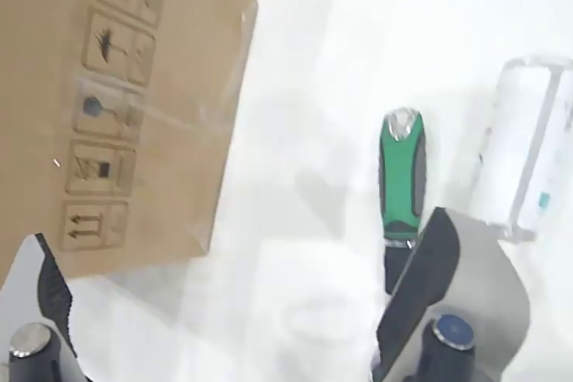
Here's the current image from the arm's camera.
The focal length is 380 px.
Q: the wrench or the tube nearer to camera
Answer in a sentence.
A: Pretty sure it's the tube.
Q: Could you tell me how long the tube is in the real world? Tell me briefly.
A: Probably 0.101 metres.
